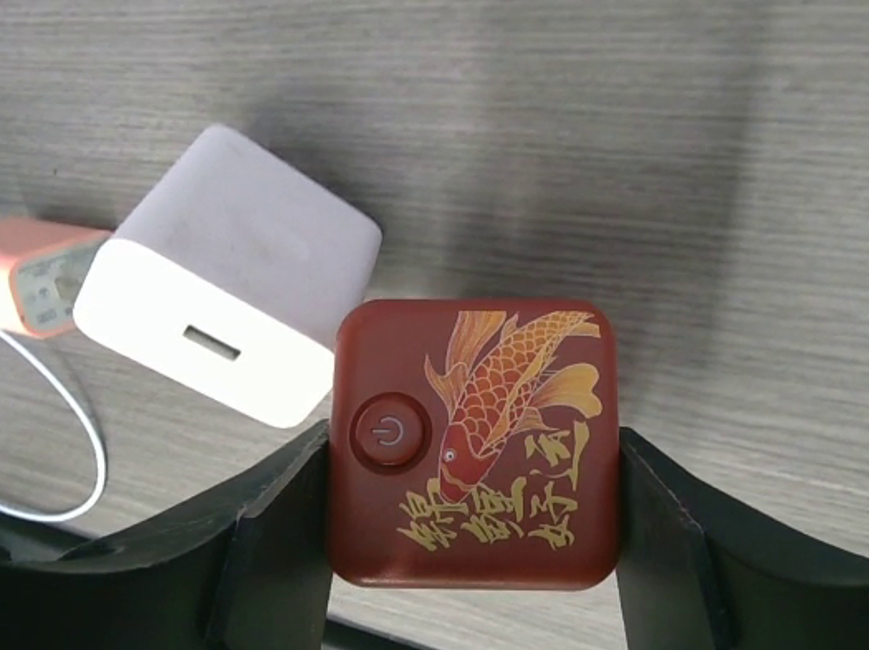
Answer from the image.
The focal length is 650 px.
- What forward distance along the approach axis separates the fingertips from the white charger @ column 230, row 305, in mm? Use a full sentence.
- The approach depth from the fingertips to the white charger @ column 230, row 305 is about 13 millimeters.
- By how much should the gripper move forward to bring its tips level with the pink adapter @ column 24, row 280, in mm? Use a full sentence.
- The forward offset of the pink adapter @ column 24, row 280 from the gripper's fingertips along the gripper's pointing direction is 59 millimeters.
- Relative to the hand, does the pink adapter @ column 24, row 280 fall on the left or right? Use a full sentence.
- With the gripper as reference, the pink adapter @ column 24, row 280 sits to the left.
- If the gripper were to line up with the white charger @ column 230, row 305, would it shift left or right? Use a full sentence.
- Horizontally, the white charger @ column 230, row 305 is offset from the gripper to the left.
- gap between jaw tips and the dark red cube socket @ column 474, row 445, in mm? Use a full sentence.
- The dark red cube socket @ column 474, row 445 is located 27 millimeters from the end effector's fingertips.
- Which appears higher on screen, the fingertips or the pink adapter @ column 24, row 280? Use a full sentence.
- The pink adapter @ column 24, row 280 is higher in the shot.
